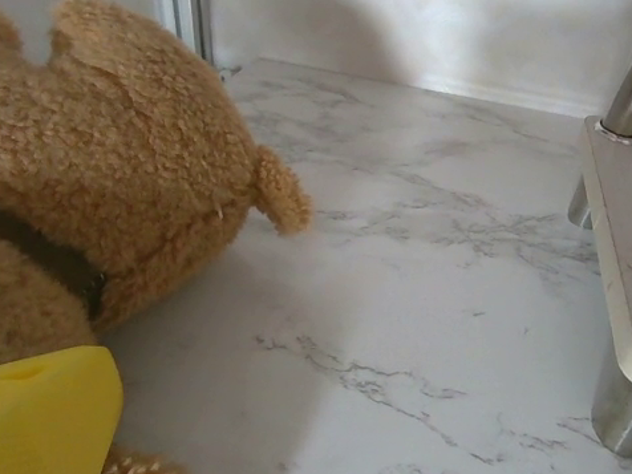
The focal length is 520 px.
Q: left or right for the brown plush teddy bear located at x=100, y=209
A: Left
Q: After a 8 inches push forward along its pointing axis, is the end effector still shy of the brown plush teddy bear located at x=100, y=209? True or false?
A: False
